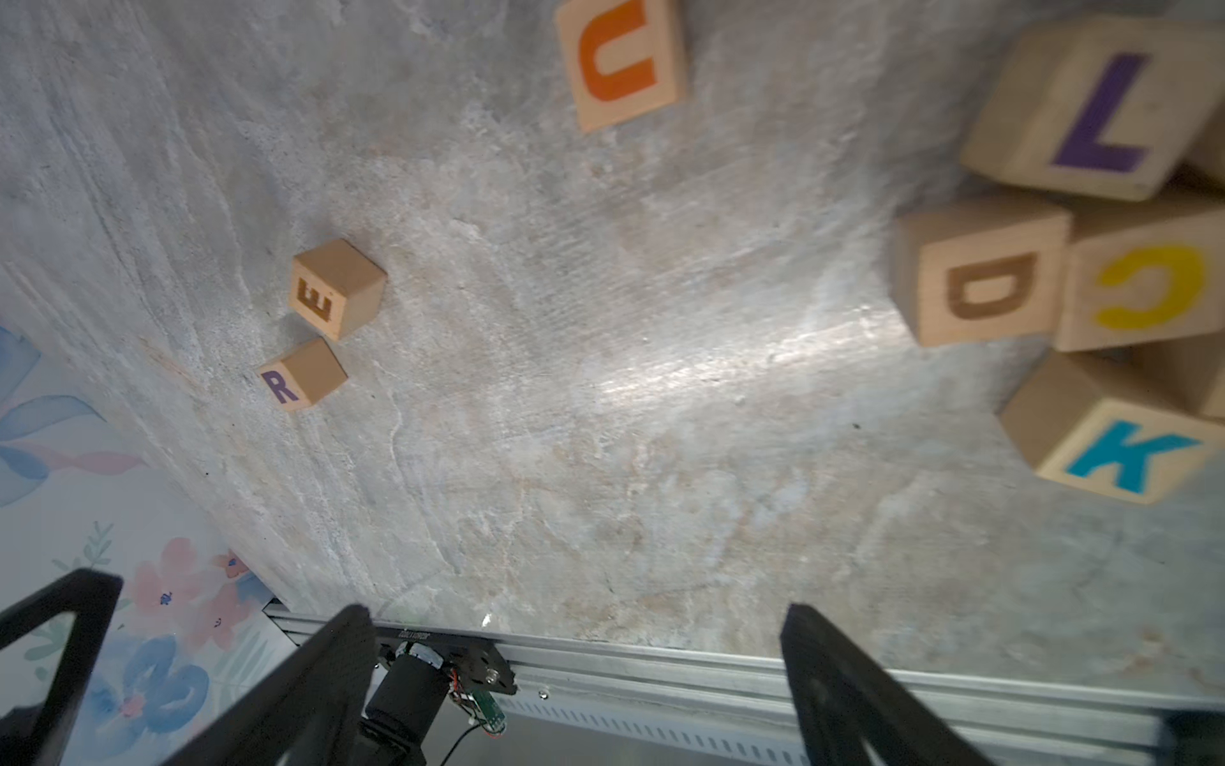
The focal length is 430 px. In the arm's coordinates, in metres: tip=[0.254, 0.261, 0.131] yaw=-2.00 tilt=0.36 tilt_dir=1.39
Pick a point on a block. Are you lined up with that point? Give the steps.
Block: pixel (1082, 81)
Spot straight below the gripper: (682, 365)
Error right in the image ≈ 0.079 m
Error up in the image ≈ 0.096 m
Image right, in the arm's axes = (cos(yaw), sin(yaw)) = (cos(-2.00), sin(-2.00)) = (-0.416, -0.909)
Image up, in the arm's axes = (-sin(yaw), cos(yaw)) = (0.909, -0.416)
Move = error right * image right + error up * image up = 0.079 * (-0.416, -0.909) + 0.096 * (0.909, -0.416) = (0.054, -0.112) m
Goal = tip + move = (0.254, 0.261) + (0.054, -0.112) = (0.308, 0.149) m
Length of the move = sqrt(0.054^2 + (-0.112)^2) = 0.124 m
Lined up (within 0.02 m)? 0.124 >= 0.02, so no
